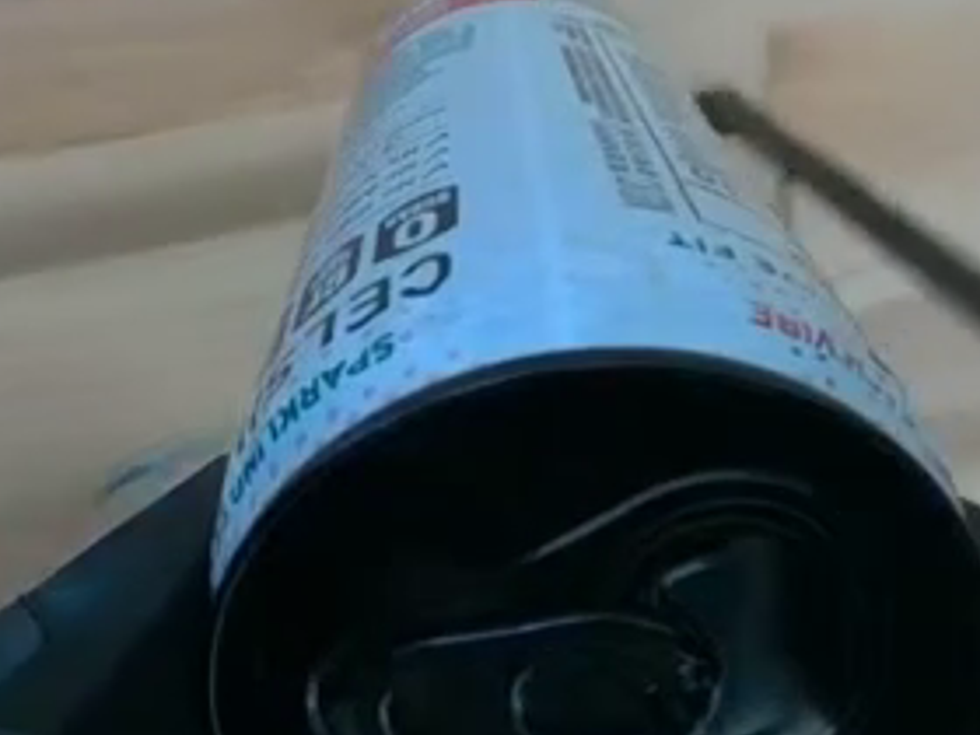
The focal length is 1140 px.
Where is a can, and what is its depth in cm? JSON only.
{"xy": [593, 666], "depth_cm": 7.7}
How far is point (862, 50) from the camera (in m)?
0.310
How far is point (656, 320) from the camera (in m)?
0.073
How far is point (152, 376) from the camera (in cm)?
27.5
